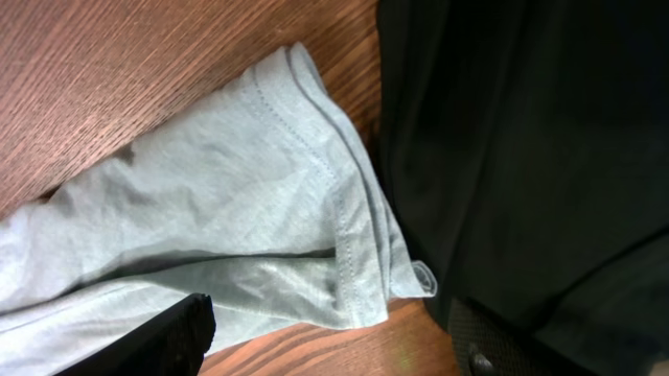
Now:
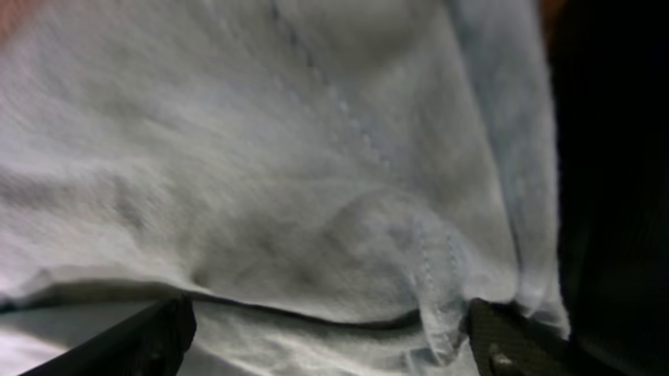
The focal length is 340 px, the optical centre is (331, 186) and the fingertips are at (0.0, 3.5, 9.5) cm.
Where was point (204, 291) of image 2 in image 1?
[226, 252]
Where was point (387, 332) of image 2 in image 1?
[319, 261]
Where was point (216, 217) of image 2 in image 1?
[236, 204]
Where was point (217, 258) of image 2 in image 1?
[237, 225]
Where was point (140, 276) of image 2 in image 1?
[187, 246]
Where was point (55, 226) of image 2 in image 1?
[153, 215]
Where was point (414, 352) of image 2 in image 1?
[335, 272]
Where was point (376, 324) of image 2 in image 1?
[316, 252]
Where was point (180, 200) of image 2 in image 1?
[218, 197]
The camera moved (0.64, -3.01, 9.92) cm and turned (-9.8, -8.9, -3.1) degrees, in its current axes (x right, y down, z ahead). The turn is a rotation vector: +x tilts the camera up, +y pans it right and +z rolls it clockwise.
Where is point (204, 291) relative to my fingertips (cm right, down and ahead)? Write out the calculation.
Same point in image 1: (226, 252)
Lens distortion: small
With the camera's turn undone = (226, 252) rotated by (9.8, 8.9, 3.1) degrees = (281, 188)
Disparity in y = 188 − 291 = -103 px
Pixels from centre = 188 − 186 = 2 px
Depth = (focal length × move down − pixels from centre × move ahead) / disparity = (340 × (-3.01) − 2 × 9.92) / (-103) = (-1023.4 − 19.84) / (-103) = -1043.24 / (-103) = 10.1 cm
Right of the camera = (x − centre x) × depth / focal length = (204 − 331) × 10.1 / 340 = -3.8 cm
Down from the camera = (y − centre y) × depth / focal length = (291 − 186) × 10.1 / 340 = 3.1 cm
From the fingertips = (right, down, depth) − fingertips = (-3.8, 3.1, 10.1) − (0.0, 3.5, 9.5) = (-3.8, -0.4, 0.6) cm
Between the fingers? maybe
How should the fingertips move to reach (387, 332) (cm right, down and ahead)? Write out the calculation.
Same point in image 1: (319, 261)
Lens distortion: small
With the camera's turn undone = (319, 261) rotated by (9.8, 8.9, 3.1) degrees = (369, 203)
Disparity in y = 203 − 332 = -129 px
Pixels from centre = 203 − 186 = 17 px
Depth = (focal length × move down − pixels from centre × move ahead) / disparity = (340 × (-3.01) − 17 × 9.92) / (-129) = (-1023.4 − 168.64) / (-129) = -1192.04 / (-129) = 9.2 cm
Right of the camera = (x − centre x) × depth / focal length = (387 − 331) × 9.2 / 340 = 1.5 cm
Down from the camera = (y − centre y) × depth / focal length = (332 − 186) × 9.2 / 340 = 4.0 cm
From the fingertips = (right, down, depth) − fingertips = (1.5, 4.0, 9.2) − (0.0, 3.5, 9.5) = (1.5, 0.5, -0.3) cm
Between the fingers? yes
